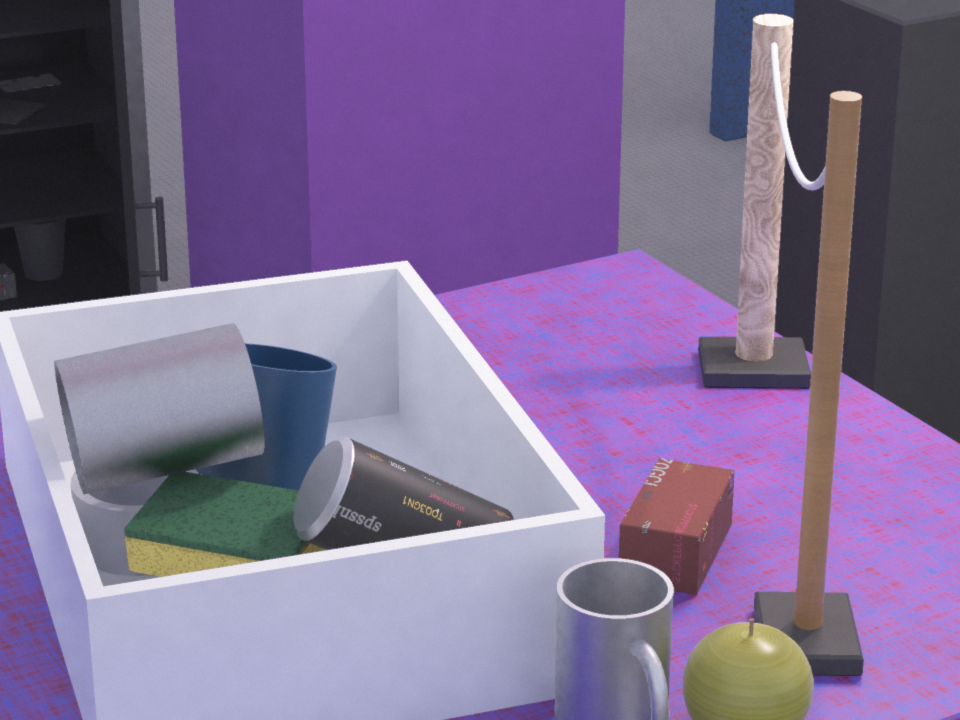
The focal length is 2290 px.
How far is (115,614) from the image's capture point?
124.5cm

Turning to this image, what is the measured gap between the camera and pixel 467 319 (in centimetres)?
186.3

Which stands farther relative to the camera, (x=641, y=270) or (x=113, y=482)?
(x=641, y=270)

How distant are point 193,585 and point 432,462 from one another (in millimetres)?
400

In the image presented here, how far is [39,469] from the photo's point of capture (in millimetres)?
1392

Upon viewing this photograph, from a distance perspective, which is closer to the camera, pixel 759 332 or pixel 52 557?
pixel 52 557

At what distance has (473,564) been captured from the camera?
4.283ft

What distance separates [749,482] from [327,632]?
0.426m

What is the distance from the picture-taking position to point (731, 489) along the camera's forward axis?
153.4cm

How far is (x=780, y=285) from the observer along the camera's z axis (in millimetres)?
2990

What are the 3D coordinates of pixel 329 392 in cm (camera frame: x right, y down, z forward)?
(-9.8, 2.1, 149.5)

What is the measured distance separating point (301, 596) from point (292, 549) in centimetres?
7.0

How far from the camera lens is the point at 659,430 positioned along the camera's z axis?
1.683 m

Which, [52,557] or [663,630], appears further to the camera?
[52,557]

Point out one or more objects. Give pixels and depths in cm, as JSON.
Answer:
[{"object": "mug", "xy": [160, 407], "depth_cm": 137.0}]

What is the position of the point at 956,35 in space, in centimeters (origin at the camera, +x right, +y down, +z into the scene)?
(56.4, -38.4, 270.7)

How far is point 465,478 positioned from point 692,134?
2.961 meters

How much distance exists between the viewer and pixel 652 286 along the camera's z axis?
6.314 ft
